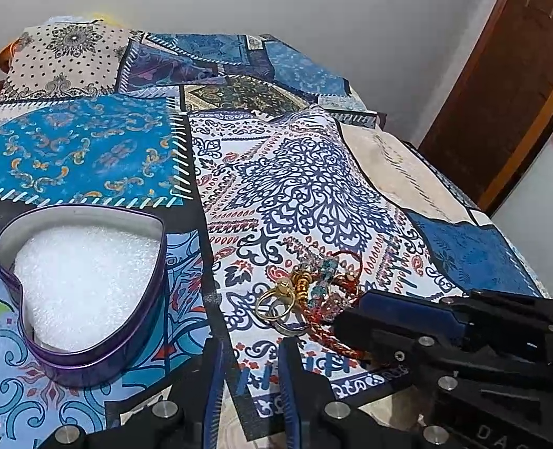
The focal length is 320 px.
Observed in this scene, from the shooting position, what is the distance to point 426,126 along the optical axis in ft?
7.191

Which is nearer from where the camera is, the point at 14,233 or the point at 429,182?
the point at 14,233

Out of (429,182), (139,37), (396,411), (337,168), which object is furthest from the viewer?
(139,37)

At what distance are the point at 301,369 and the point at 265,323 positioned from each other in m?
0.051

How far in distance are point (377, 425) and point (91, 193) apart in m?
0.240

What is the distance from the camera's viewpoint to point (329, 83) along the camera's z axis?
739mm

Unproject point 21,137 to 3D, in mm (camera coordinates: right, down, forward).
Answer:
(-225, -89, 219)

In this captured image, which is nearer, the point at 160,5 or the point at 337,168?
the point at 337,168

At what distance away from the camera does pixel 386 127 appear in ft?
6.895

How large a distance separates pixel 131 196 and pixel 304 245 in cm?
13.9

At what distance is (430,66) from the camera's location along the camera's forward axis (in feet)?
5.846

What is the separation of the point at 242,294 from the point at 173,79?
581mm

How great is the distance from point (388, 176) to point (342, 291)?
22.1 cm

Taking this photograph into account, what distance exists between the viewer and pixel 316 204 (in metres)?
0.214

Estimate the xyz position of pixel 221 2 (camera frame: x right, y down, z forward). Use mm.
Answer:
(-218, -1008, 1186)

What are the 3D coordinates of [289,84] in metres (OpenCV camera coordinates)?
(0.034, -0.317, 0.683)

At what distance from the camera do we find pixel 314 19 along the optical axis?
1.381m

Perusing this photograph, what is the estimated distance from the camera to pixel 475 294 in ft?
0.504

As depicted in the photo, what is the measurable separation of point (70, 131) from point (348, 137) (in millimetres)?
291

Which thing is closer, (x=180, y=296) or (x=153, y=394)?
(x=153, y=394)

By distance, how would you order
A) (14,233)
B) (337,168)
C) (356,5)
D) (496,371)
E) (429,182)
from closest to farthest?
(496,371), (14,233), (337,168), (429,182), (356,5)

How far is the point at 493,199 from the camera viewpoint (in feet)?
3.627

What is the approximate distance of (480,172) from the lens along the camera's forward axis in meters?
1.675
